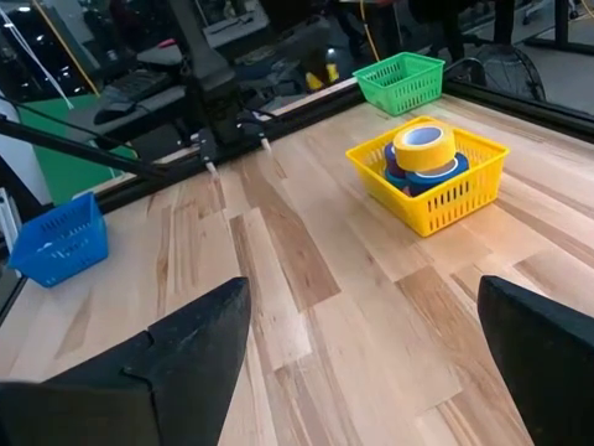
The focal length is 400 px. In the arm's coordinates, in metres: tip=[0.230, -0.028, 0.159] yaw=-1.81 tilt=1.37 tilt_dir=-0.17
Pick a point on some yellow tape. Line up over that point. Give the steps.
Yellow tape: at (426, 146)
Where the gripper would land: below the picture
Error right in the picture ≈ 0.052 m
Error up in the picture ≈ 0.280 m
Picture right, in the arm's axes = (cos(yaw), sin(yaw)) = (cos(-1.81), sin(-1.81)) = (-0.237, -0.972)
Picture up, in the arm's axes = (-sin(yaw), cos(yaw)) = (0.972, -0.237)
Move = error right × picture right + error up × picture up = 0.052 × (-0.237, -0.972) + 0.280 × (0.972, -0.237) = (0.260, -0.117) m
Goal = tip + move = (0.230, -0.028) + (0.260, -0.117) = (0.490, -0.145) m
Distance to move = √(0.260² + (-0.117)²) = 0.285 m
Lined up already (within 0.02 m)? 0.285 ≥ 0.02, so no
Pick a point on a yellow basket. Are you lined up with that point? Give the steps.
Yellow basket: at (427, 180)
Where the gripper would land: below the picture
Error right in the picture ≈ 0.044 m
Error up in the picture ≈ 0.262 m
Picture right, in the arm's axes = (cos(yaw), sin(yaw)) = (cos(-1.81), sin(-1.81)) = (-0.237, -0.972)
Picture up, in the arm's axes = (-sin(yaw), cos(yaw)) = (0.972, -0.237)
Move = error right × picture right + error up × picture up = 0.044 × (-0.237, -0.972) + 0.262 × (0.972, -0.237) = (0.244, -0.105) m
Goal = tip + move = (0.230, -0.028) + (0.244, -0.105) = (0.474, -0.133) m
Distance to move = √(0.244² + (-0.105)²) = 0.266 m
Lined up (within 0.02 m)? 0.266 ≥ 0.02, so no
